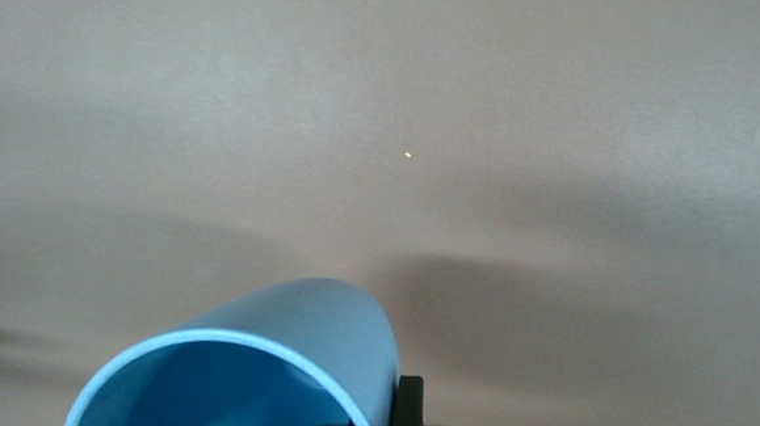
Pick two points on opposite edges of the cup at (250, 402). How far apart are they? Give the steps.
Real span ≈ 7.4 cm
Edges: (82, 390), (388, 412)
Span in pixels = √((388 - 82)² + (412 - 390)²) = 307 px
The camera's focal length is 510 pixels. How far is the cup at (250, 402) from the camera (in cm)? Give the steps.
Depth = focal length × real span / span in pixels = 510 × 7.4 / 307 = 12.3 cm
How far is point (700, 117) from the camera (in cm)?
29.3
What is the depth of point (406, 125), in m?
0.295
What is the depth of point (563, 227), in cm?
30.4
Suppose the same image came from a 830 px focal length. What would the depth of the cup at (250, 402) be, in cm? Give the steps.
Depth = focal length × real span / span in pixels = 830 × 7.4 / 307 = 20.0 cm
